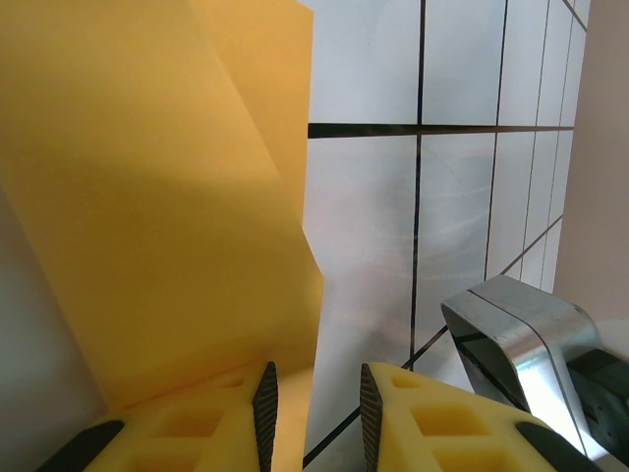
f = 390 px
Q1. The point at x=399, y=122 is how far from the camera?
A1. Roughly 5.5 inches.

Q2. How far is the point at x=202, y=330 from where the picture was taken?
A2. Roughly 3.1 inches.

Q3. Measure the paper at x=158, y=197 to the point at x=111, y=215, straight line.
A3. Around 0.3 inches, point to point.

Q4. What's the z-distance of the paper at x=158, y=197 from the camera?
A4. I'd say 2.6 inches.

Q5. Along the viewing direction, how far away is the point at x=236, y=279?
A5. That's 3.2 inches.

